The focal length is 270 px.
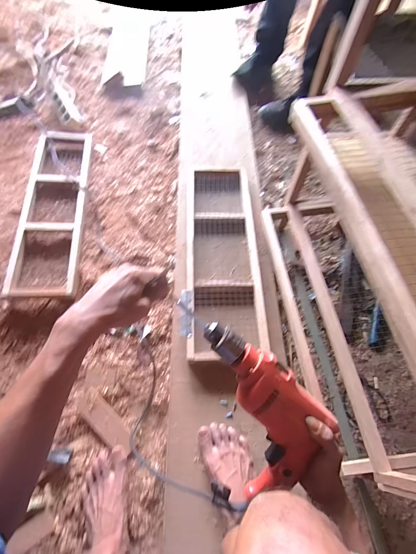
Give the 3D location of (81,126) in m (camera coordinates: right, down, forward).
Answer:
(-0.507, -0.601, 1.075)

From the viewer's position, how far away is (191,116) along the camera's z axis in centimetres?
107.6

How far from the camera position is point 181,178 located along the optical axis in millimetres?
913

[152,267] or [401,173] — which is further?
[152,267]

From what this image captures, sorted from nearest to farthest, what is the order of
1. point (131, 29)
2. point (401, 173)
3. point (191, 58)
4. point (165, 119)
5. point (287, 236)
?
point (401, 173) → point (287, 236) → point (165, 119) → point (191, 58) → point (131, 29)

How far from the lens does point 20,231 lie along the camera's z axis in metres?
0.754

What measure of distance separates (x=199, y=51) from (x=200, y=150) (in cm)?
81.2

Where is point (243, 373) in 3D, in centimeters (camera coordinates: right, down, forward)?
(4.9, 13.4, 37.2)

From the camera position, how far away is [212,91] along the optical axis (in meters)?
1.185

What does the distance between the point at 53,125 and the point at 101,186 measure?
375mm

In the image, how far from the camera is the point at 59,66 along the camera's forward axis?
4.314 ft

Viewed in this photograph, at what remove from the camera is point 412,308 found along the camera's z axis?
303mm

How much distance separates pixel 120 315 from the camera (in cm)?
31.7

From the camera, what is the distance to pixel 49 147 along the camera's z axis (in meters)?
0.926

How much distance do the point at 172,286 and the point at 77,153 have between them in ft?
2.017

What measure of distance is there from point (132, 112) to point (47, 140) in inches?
15.90

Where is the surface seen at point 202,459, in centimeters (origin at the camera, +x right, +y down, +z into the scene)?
(-1.0, 36.3, 53.6)

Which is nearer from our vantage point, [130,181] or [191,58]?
[130,181]

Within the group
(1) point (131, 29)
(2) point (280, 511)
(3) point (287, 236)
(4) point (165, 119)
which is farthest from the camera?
(1) point (131, 29)

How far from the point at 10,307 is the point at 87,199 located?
0.389 m

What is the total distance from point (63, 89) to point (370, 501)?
1.617m

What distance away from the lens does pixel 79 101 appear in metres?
1.176

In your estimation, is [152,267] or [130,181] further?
[130,181]
